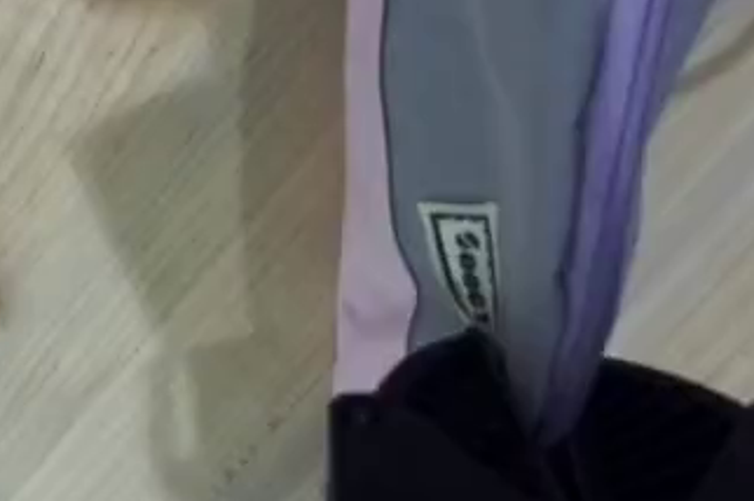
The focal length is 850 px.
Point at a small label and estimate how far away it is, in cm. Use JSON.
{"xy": [460, 223], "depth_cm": 17.6}
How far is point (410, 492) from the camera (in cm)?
12.3
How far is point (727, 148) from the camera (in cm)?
26.7
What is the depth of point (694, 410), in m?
0.141
